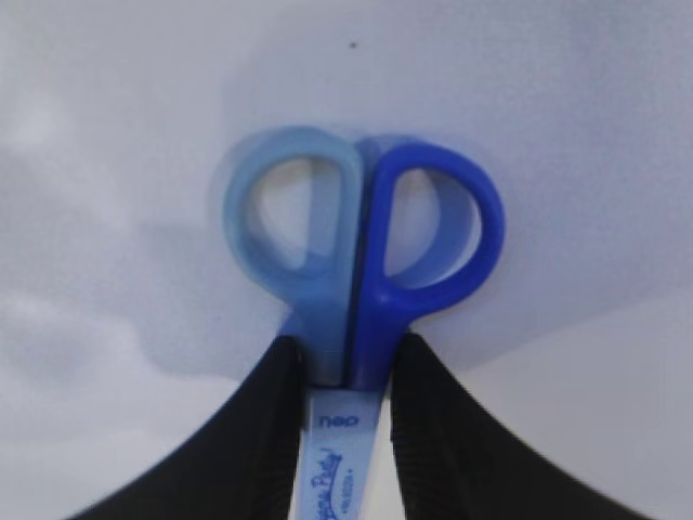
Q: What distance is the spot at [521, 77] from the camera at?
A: 94 millimetres
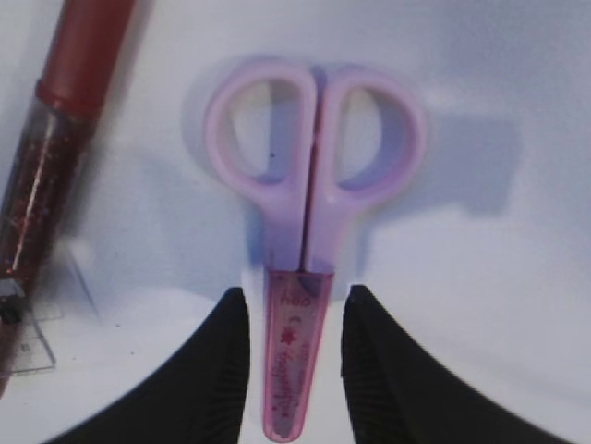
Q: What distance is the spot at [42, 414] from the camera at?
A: 156 millimetres
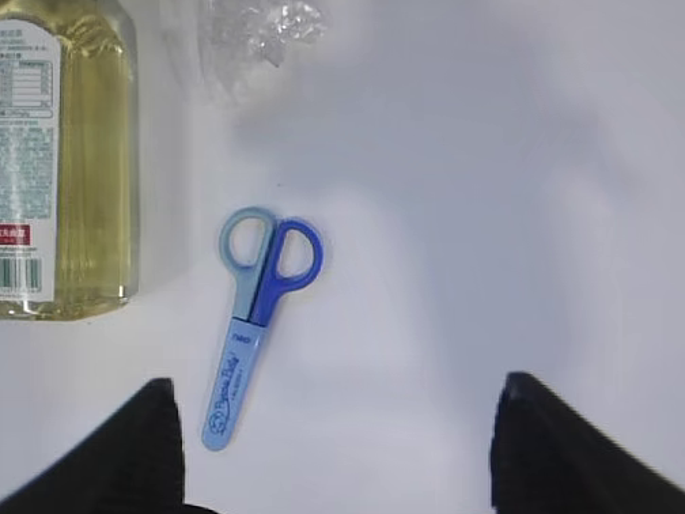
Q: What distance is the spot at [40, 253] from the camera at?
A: 283 millimetres
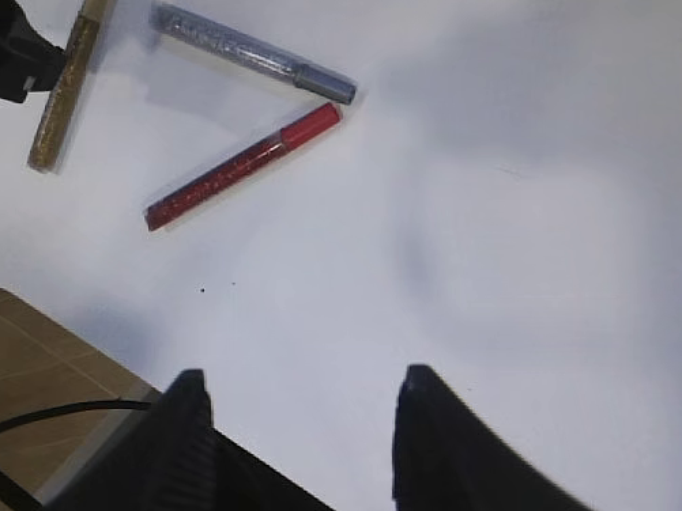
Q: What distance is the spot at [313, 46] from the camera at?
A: 377 millimetres
